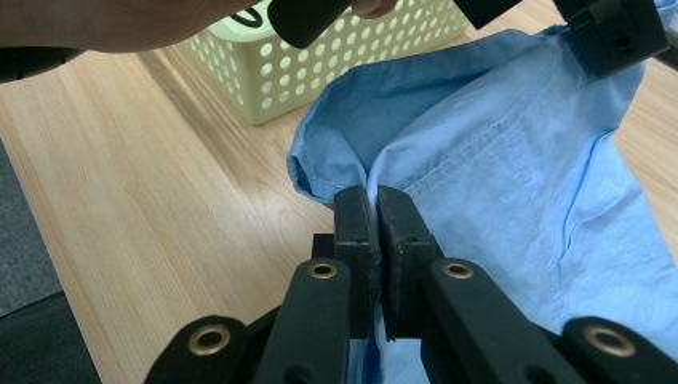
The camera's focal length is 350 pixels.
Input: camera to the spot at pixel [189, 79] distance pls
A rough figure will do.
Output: Approximately 295 millimeters.
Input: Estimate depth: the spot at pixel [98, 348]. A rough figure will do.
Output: Approximately 180 millimeters.
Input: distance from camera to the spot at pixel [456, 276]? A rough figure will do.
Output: Approximately 69 millimeters.
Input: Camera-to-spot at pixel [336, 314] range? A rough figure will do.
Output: Approximately 59 millimeters.
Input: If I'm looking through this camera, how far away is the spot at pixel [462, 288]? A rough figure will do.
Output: Approximately 65 millimeters.
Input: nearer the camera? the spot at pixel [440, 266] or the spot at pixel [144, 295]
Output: The spot at pixel [440, 266].
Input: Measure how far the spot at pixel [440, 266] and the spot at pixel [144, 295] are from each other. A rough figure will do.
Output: Approximately 186 millimeters.
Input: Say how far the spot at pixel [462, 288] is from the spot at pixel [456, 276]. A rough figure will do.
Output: Approximately 4 millimeters.
